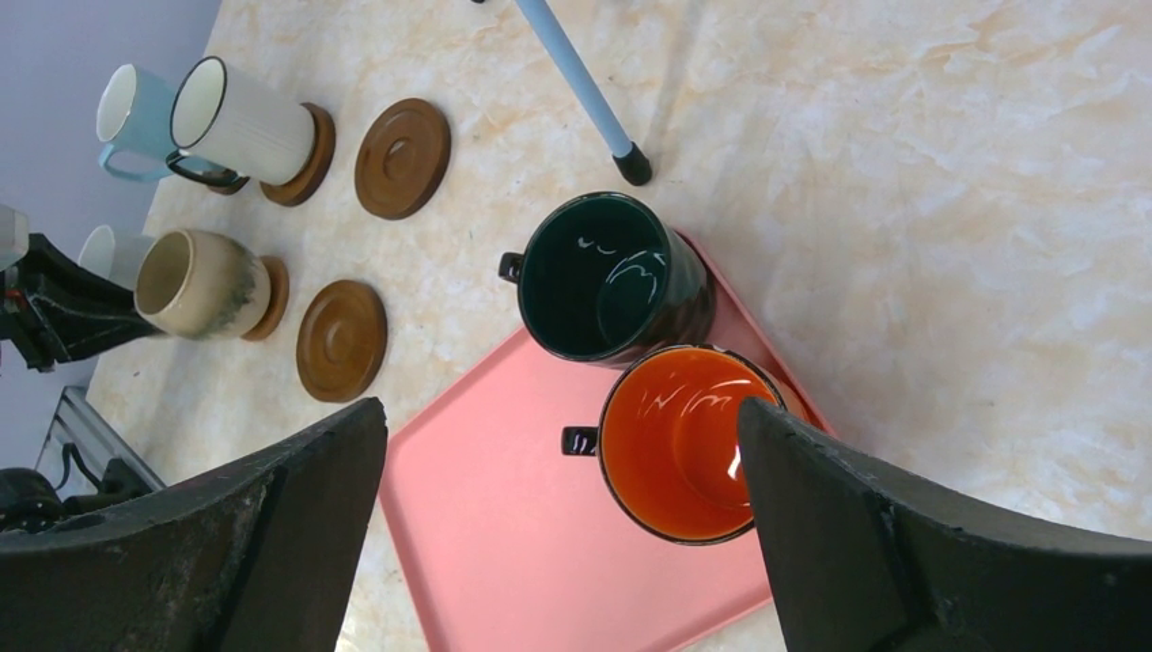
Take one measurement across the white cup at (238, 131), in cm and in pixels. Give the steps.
Real size ≈ 8.5 cm
Opposite edges: (220, 165), (265, 84)
Size in the image = sqrt((265 - 220)^2 + (165 - 84)^2) = 93 px
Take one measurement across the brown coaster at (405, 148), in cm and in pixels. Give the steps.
Real size ≈ 10.6 cm
Opposite edges: (383, 216), (422, 100)
Size in the image = sqrt((422 - 383)^2 + (216 - 100)^2) = 122 px
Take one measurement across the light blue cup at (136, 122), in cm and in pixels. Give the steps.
Real size ≈ 11.2 cm
Opposite edges: (136, 67), (136, 181)
Size in the image = 181 - 67 = 114 px
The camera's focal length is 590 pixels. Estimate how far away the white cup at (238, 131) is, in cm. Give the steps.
Depth = focal length * real size / size in the image = 590 * 8.5 / 93 = 53.9 cm
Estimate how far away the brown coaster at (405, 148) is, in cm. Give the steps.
Depth = focal length * real size / size in the image = 590 * 10.6 / 122 = 51.3 cm
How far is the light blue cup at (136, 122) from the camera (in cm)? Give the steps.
Depth = focal length * real size / size in the image = 590 * 11.2 / 114 = 58.0 cm
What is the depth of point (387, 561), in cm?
45.4
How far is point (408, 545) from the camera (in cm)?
44.1
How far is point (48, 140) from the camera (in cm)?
71.6
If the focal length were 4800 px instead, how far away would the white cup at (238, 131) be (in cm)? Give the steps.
Depth = focal length * real size / size in the image = 4800 * 8.5 / 93 = 438.7 cm
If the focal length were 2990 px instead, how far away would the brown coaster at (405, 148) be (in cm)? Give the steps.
Depth = focal length * real size / size in the image = 2990 * 10.6 / 122 = 259.8 cm
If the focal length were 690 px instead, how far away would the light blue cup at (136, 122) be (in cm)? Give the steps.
Depth = focal length * real size / size in the image = 690 * 11.2 / 114 = 67.8 cm
